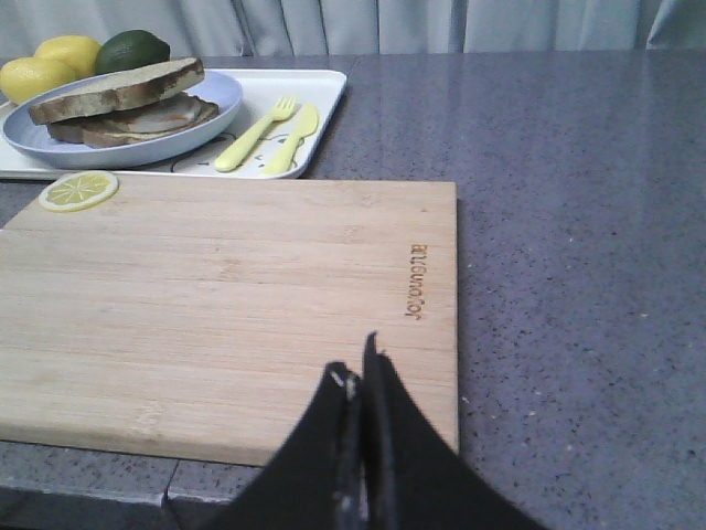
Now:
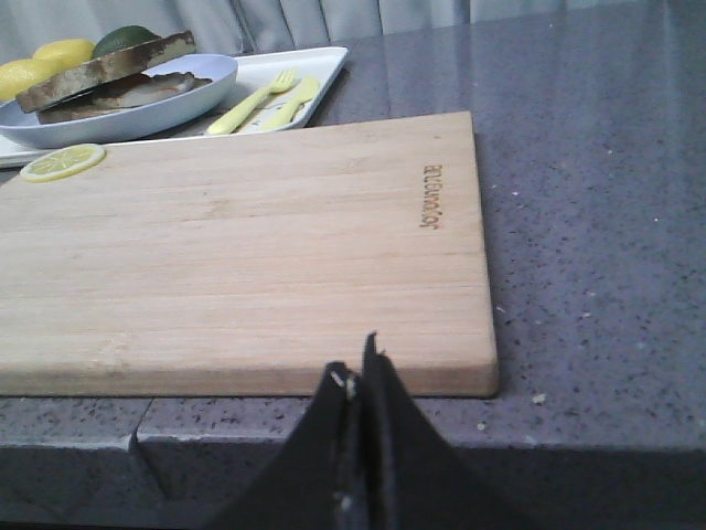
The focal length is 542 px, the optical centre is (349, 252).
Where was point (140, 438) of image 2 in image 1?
[170, 497]
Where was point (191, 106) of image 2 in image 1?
[199, 138]
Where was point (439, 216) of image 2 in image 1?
[422, 306]
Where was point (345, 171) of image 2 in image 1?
[343, 240]
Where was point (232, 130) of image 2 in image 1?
[237, 165]
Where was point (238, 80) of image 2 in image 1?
[240, 96]
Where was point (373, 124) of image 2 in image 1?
[368, 184]
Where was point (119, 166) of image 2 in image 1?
[134, 202]
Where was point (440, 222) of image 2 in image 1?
[422, 312]
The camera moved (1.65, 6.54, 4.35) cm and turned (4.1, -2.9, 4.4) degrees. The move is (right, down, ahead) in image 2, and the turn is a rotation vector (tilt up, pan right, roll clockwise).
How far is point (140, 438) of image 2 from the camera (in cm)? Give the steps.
Match in image 1: (170, 497)
Lens distortion: small
Without the rotation = (170, 497) rotated by (-4.1, 2.9, -4.4) degrees = (215, 554)
Shift in y = 554 - 438 = 116 px
Pixels from centre = 554 - 252 = 302 px
Depth = (focal length * move down - pixels from centre * move ahead) / shift = (542 * 6.54 - 302 * 4.35) / 116 = (3544.68 - 1313.7) / 116 = 2230.98 / 116 = 19.2 cm
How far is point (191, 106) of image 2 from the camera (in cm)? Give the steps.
Match in image 1: (199, 138)
Lens distortion: small
Without the rotation = (199, 138) rotated by (-4.1, 2.9, -4.4) degrees = (223, 190)
Shift in y = 190 - 106 = 84 px
Pixels from centre = 190 - 252 = -62 px
Depth = (focal length * move down - pixels from centre * move ahead) / shift = (542 * 6.54 - (-62) * 4.35) / 84 = (3544.68 - (-269.7)) / 84 = 3814.38 / 84 = 45.4 cm
